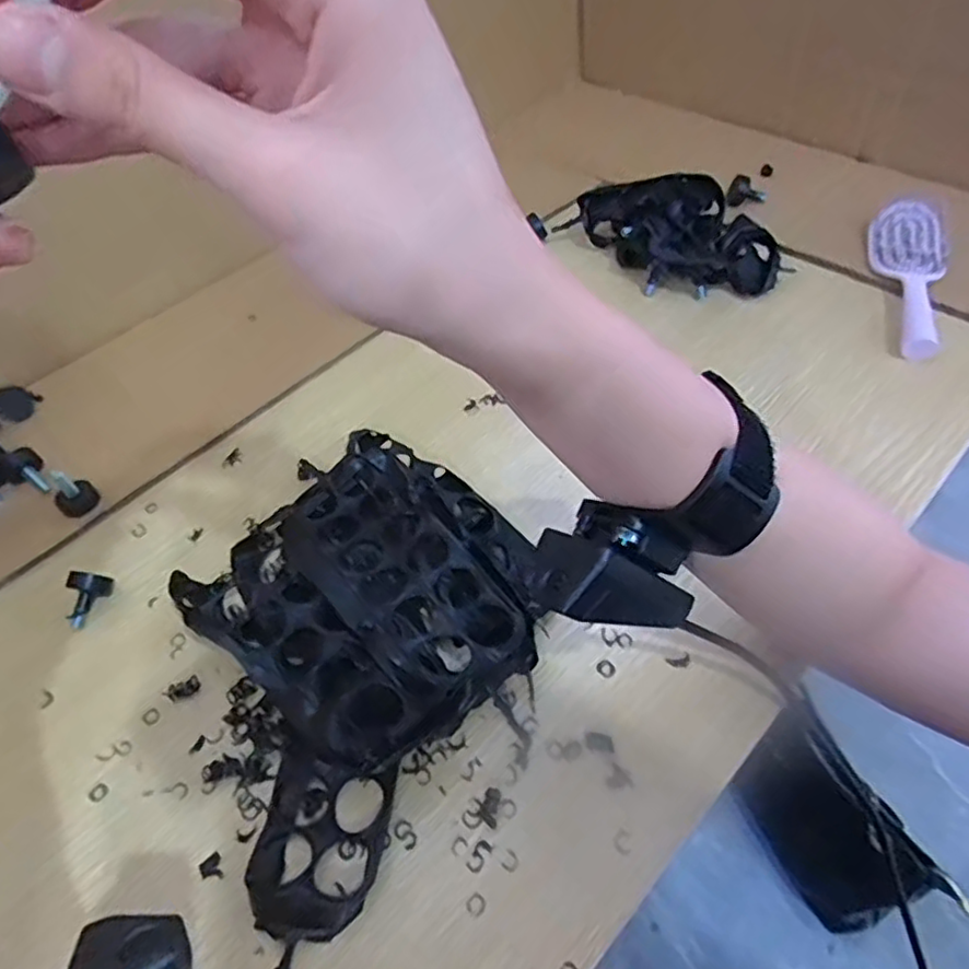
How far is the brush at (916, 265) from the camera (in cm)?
53.5
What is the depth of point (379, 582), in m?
0.378
